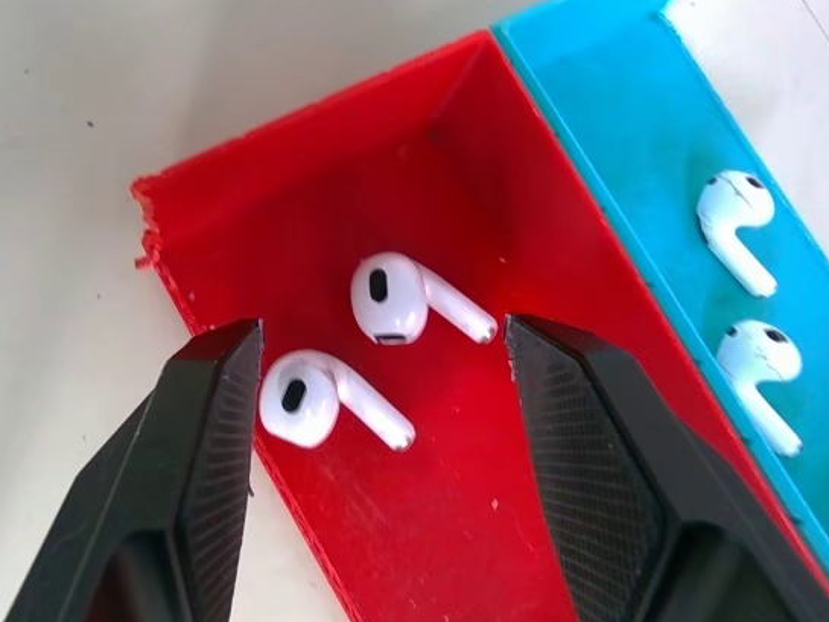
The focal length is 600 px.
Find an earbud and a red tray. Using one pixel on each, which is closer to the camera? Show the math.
Earbud: pixel (735, 199), depth: about 15.3 cm
Red tray: pixel (428, 569), depth: about 12.8 cm
Comparison: 12.8 < 15.3
Closer: red tray
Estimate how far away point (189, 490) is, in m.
0.062
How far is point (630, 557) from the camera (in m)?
0.062
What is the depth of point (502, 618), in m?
0.128
